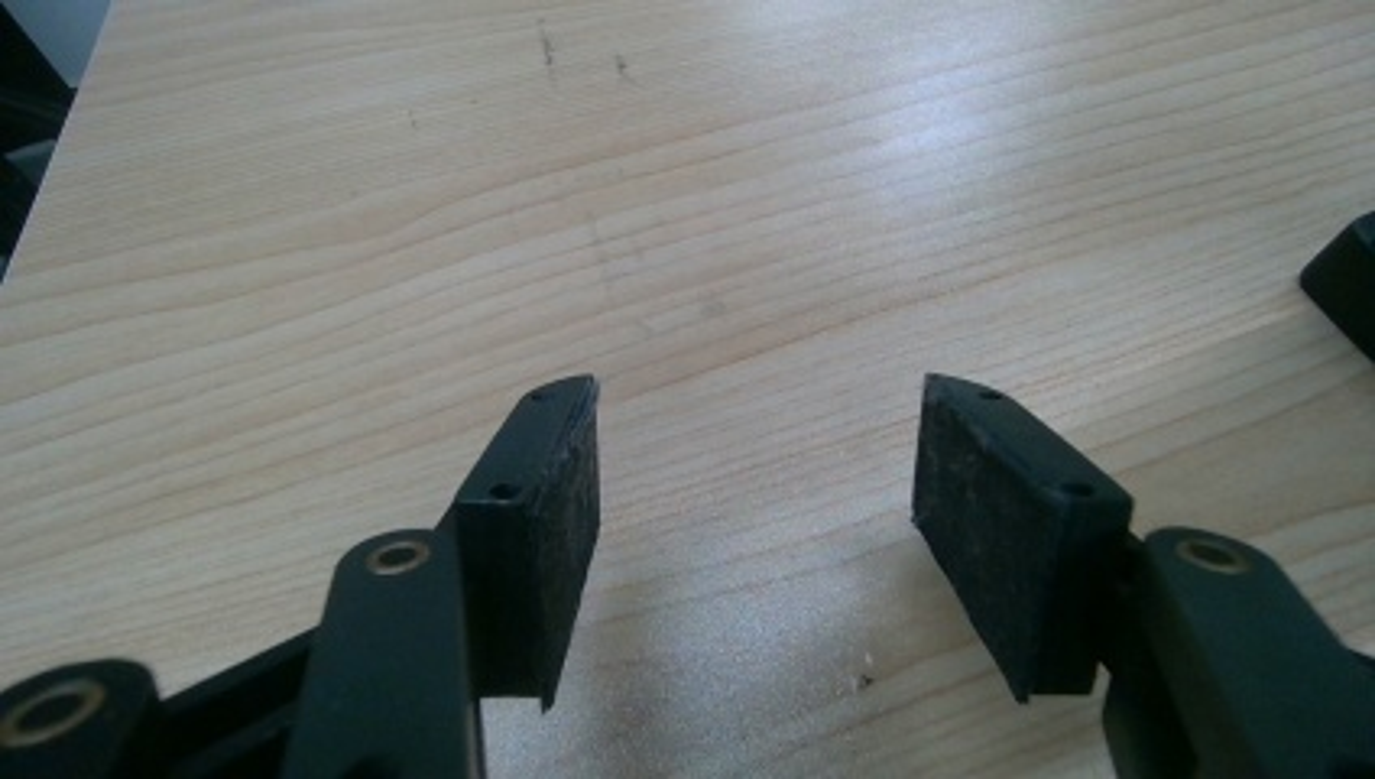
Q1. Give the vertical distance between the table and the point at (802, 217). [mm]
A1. 0

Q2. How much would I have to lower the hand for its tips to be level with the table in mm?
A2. 22

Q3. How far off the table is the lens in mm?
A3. 120

